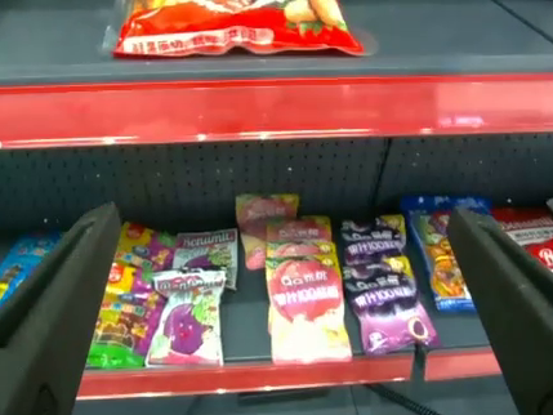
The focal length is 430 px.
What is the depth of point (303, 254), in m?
0.67
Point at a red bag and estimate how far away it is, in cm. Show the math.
Pixel: (173, 27)
Endpoints: (121, 28), (346, 28)
Apparent size = 346 − 121 = 225 px
True size ≈ 15.8 cm
Distance = focal length × true size / apparent size = 430 × 15.8 / 225 = 30.2 cm
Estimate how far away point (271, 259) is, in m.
0.66
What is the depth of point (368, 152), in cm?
69.2
